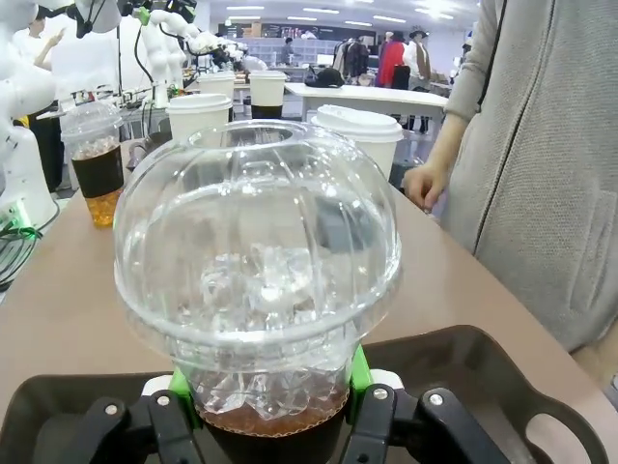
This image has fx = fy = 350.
The surface at [262, 276] has a depth from the camera of 9.1 cm.
A string stretched from the surface at [593, 393] to the surface at [343, 372] would measure 29.3 cm.
When the surface at [384, 405] and the surface at [572, 85] are compared by camera distance, the farther is the surface at [572, 85].
The camera sees the surface at [343, 372] at a depth of 11.0 cm.
Comparing the surface at [159, 19] and the surface at [593, 393], the smaller distance from the camera belongs to the surface at [593, 393].
The surface at [85, 217] sits 47.5 cm from the camera.
